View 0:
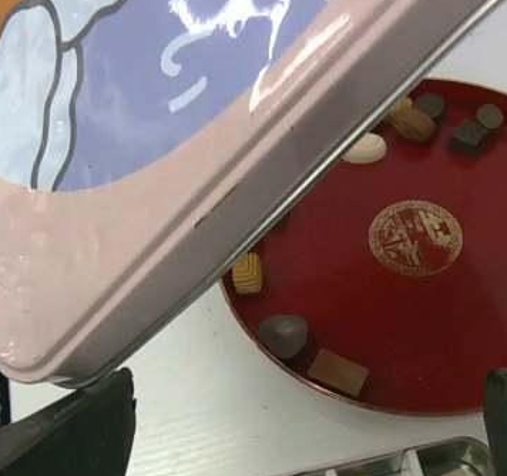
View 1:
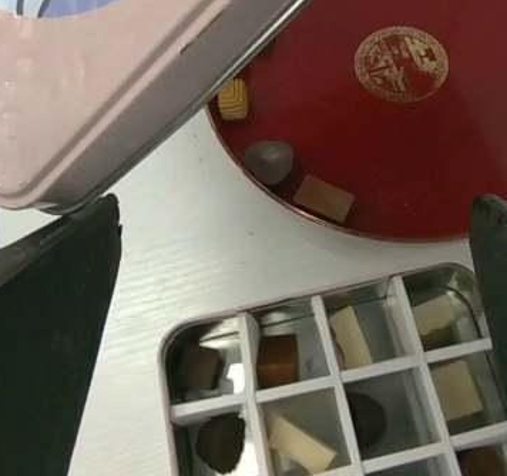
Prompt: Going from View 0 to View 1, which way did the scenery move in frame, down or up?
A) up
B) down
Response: A)

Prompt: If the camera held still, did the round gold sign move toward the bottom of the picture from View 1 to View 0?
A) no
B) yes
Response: B)

